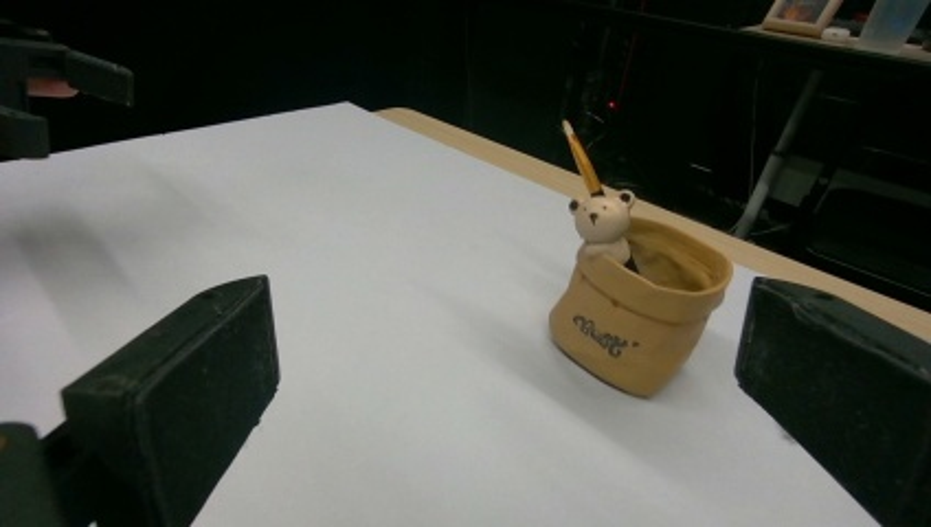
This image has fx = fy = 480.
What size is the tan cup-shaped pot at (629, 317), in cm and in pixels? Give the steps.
Actual size ~ 9.7 cm
Edge pixels: (594, 375), (679, 232)
Size in the image = sqrt((679 - 594)**2 + (375 - 232)**2) = 166 px
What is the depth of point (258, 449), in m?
0.225
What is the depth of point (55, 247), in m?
0.342
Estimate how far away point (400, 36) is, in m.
1.422
